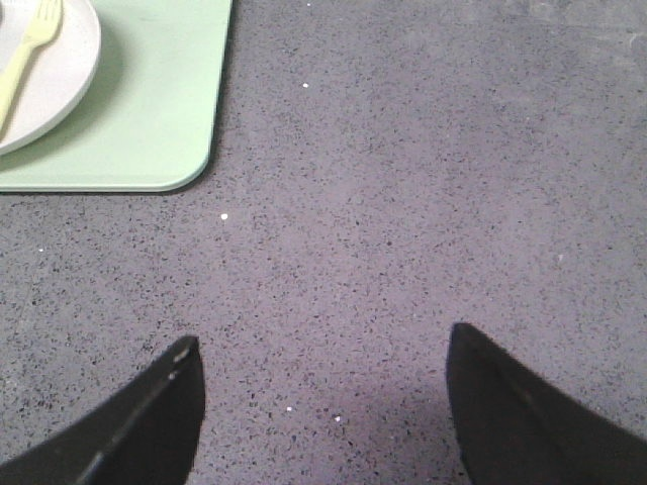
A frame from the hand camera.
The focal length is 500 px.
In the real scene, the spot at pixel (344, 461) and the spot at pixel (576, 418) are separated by 0.218 m, point to point.
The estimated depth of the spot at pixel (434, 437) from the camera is 0.276 m.
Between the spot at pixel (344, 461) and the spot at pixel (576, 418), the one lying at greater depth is the spot at pixel (344, 461).
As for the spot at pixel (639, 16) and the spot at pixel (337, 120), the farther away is the spot at pixel (639, 16).
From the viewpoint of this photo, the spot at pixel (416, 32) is 0.457 m away.
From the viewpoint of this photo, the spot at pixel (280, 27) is 0.462 m away.
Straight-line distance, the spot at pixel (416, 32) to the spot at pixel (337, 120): 0.131 m.
